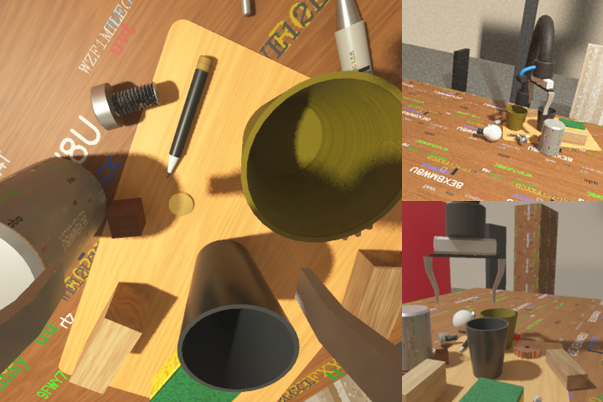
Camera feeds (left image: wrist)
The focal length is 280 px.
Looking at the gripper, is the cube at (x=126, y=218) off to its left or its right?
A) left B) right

A

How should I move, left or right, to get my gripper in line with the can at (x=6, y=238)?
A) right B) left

B

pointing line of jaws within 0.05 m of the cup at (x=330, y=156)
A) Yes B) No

B

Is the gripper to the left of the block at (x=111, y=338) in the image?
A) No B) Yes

A

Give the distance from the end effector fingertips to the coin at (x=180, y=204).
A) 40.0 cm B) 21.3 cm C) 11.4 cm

C

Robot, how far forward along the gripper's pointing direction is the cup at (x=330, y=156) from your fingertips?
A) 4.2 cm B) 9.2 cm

B

